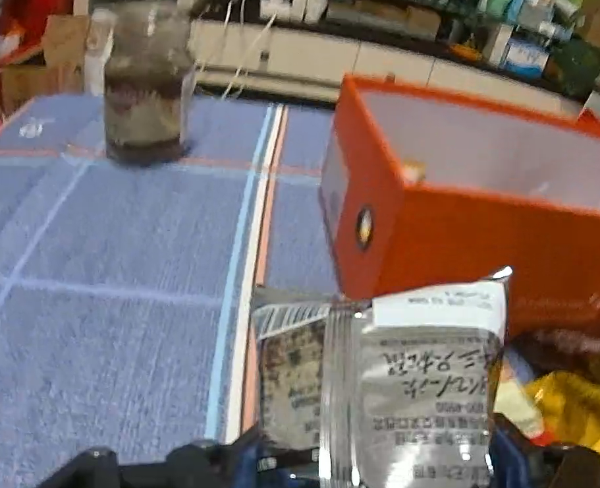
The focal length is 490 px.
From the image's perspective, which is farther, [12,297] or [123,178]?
[123,178]

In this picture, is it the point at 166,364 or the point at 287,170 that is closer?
the point at 166,364

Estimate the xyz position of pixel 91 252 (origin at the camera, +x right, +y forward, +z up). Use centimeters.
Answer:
(-14.1, 30.9, -0.3)

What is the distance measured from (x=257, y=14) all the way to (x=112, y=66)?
3.998 feet

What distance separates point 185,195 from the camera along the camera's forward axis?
37.5cm

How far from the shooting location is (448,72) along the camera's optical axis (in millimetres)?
1447

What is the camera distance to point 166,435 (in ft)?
0.695

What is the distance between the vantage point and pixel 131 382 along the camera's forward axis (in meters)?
0.234

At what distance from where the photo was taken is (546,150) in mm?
386

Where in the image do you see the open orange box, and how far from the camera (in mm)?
(514, 221), 222 mm

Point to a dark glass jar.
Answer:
[145, 88]

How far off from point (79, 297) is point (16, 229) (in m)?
0.097

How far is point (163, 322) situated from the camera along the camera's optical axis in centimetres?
26.9

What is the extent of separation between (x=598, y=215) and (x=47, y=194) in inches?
15.14

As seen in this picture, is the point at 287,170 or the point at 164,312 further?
the point at 287,170

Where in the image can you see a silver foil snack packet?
[402,392]

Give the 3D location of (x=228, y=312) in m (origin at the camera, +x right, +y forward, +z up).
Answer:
(-0.042, 0.281, -0.038)

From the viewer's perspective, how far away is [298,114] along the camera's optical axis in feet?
1.735

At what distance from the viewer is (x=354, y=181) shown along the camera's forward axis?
286mm

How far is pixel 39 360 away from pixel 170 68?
0.792 ft
